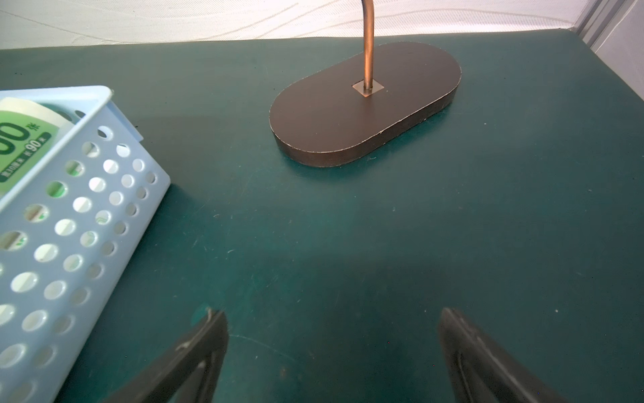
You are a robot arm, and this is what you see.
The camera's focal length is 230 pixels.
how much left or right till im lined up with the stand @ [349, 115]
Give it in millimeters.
15 millimeters to the right
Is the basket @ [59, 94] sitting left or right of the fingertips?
left
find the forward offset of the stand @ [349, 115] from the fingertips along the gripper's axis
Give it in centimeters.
18.2 centimeters
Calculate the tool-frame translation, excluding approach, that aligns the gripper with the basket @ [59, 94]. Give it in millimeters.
202 millimeters to the left, 76 millimeters up
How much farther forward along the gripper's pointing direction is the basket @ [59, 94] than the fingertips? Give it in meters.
0.115 meters
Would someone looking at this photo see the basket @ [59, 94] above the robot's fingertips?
yes
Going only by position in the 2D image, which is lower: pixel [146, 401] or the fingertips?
pixel [146, 401]
